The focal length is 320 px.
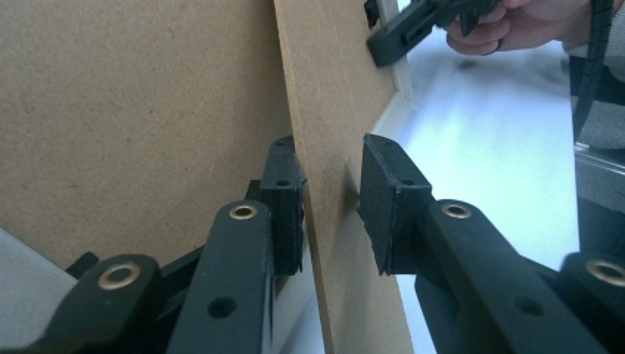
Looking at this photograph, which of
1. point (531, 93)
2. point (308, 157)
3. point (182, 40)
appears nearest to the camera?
point (308, 157)

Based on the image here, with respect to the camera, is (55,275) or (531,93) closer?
(55,275)

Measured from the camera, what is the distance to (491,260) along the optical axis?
61mm

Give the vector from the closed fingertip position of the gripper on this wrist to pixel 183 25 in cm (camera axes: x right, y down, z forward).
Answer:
(-6.0, -6.0, 2.8)

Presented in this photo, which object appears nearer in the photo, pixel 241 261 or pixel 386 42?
pixel 241 261

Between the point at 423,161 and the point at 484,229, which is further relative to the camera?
the point at 423,161

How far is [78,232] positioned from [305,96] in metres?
0.08

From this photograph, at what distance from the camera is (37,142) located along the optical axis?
0.09 meters

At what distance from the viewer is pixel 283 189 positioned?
84mm

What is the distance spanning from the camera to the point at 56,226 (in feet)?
0.28

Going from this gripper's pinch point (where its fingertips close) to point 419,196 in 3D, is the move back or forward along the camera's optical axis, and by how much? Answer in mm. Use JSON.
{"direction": "back", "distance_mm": 27}

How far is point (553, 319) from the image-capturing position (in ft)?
0.16

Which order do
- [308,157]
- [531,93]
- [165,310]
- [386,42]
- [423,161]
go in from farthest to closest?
[531,93], [423,161], [386,42], [308,157], [165,310]

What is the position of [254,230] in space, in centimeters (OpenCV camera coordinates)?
(-1.3, 1.2, 7.1)

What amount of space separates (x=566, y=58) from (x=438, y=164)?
0.775 ft

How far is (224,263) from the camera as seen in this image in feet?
0.20

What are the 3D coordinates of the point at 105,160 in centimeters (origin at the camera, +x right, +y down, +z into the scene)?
(-6.3, -0.5, 9.7)

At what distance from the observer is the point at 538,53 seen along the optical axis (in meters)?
0.34

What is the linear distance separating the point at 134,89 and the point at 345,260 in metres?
0.09

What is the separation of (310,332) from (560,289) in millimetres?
119

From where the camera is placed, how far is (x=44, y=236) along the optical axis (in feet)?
0.27

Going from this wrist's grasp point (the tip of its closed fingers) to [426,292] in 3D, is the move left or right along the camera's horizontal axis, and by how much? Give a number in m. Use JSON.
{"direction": "right", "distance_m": 0.023}

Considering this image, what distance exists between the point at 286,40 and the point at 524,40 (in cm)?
26.2

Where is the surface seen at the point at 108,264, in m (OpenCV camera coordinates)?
(-0.040, 0.017, 0.062)

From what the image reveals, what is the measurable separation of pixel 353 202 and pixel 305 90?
0.04 m

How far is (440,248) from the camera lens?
2.73 inches

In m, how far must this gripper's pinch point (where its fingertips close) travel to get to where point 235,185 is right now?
0.06
